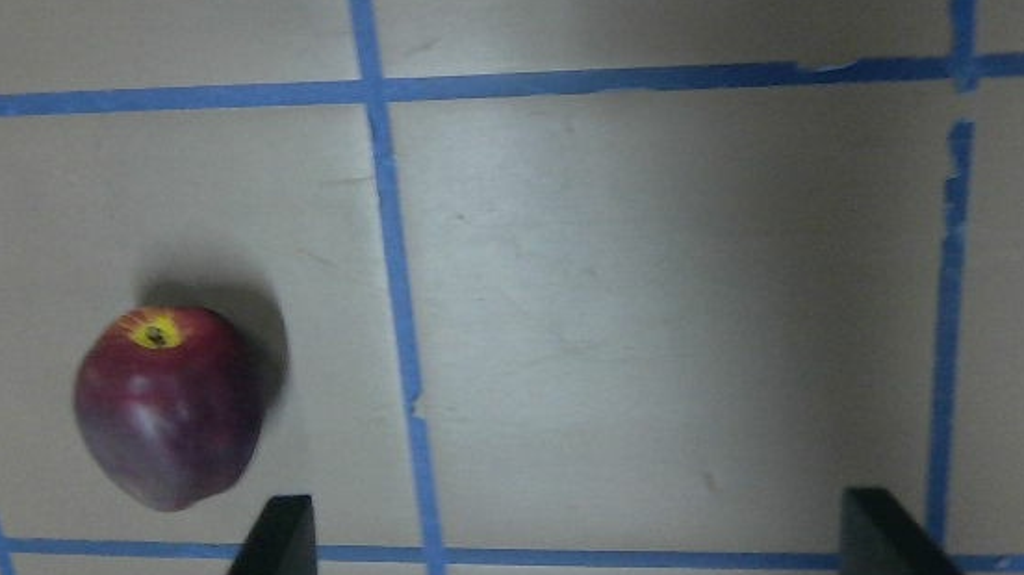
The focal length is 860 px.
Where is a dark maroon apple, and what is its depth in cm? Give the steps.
Pixel: (169, 392)
Edge pixels: (168, 308), (168, 511)
Apparent span = 511 - 308 = 203 px
True span ≈ 8.3 cm
Depth = focal length * true span / apparent span = 860 * 8.3 / 203 = 35.2 cm
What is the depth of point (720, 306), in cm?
37.4
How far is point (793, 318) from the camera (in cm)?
37.3
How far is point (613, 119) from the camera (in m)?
0.35
